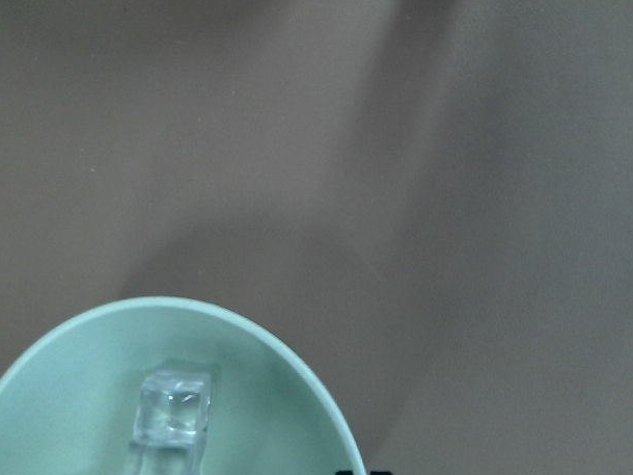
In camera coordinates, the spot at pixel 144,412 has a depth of 7.5 in.
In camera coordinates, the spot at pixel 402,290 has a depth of 7.8 in.
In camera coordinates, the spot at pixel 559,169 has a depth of 7.6 in.
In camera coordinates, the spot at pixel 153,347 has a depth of 7.4 in.
